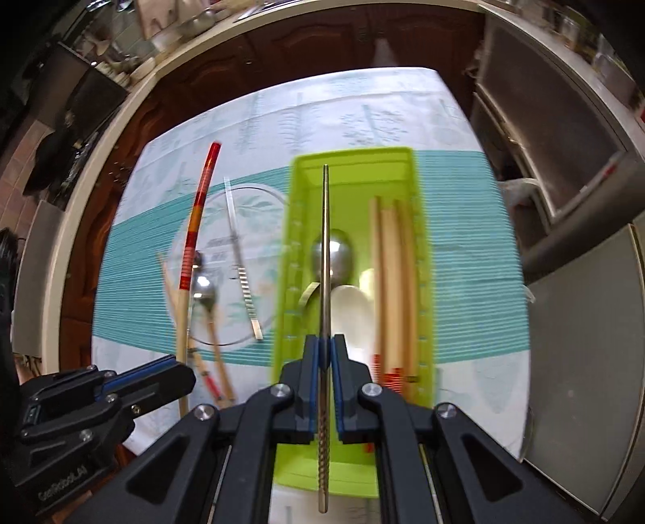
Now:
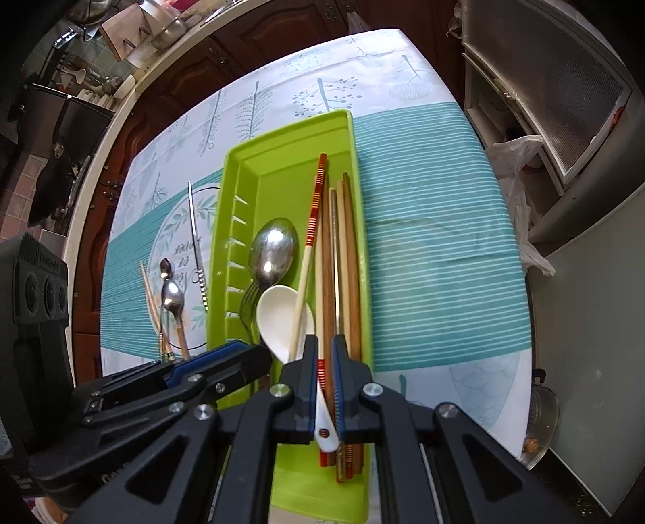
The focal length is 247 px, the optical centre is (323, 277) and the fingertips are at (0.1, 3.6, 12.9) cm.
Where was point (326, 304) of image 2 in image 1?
[381, 308]
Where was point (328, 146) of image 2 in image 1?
[385, 174]
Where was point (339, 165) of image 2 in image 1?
[391, 191]
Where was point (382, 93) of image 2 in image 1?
[424, 132]
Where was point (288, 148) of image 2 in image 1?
[348, 168]
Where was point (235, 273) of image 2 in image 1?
[296, 274]
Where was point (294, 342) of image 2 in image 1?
[359, 339]
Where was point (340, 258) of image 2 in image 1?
[394, 271]
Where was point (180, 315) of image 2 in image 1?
[212, 310]
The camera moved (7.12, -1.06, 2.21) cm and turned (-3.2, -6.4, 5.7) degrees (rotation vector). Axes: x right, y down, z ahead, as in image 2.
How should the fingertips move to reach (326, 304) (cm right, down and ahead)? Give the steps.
Match in image 1: (381, 308)
Lens distortion: small
With the camera's turn undone = (381, 308) rotated by (3.2, 6.4, -5.7) degrees = (413, 287)
Parallax in x = 413 - 326 = 87 px
Pixels from centre = 413 - 323 = 90 px
Depth = (focal length · move right - pixels from centre · move ahead) / parallax = (247 · 7.12 - 90 · 2.21) / 87 = (1758.64 - 198.9) / 87 = 1559.74 / 87 = 17.9 cm
Right of the camera = (x - centre x) · depth / focal length = (326 - 323) · 17.9 / 247 = 0.2 cm
Down from the camera = (y - centre y) · depth / focal length = (304 - 277) · 17.9 / 247 = 2.0 cm
From the fingertips = (right, down, depth) - fingertips = (0.2, 2.0, 17.9) - (0.1, 3.6, 12.9) = (0.1, -1.6, 5.0) cm
Would the fingertips close on that exact spot? no
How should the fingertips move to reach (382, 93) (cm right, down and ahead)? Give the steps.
Match in image 1: (424, 132)
Lens distortion: too large to triangulate
Estimated depth ≈ 20.5 cm
Right of the camera ≈ 6.3 cm
Down from the camera ≈ -19.8 cm
From the fingertips = (right, down, depth) - fingertips = (6.3, -19.8, 20.5) - (0.1, 3.6, 12.9) = (6.2, -23.4, 7.6) cm
Would the fingertips close on that exact spot? no
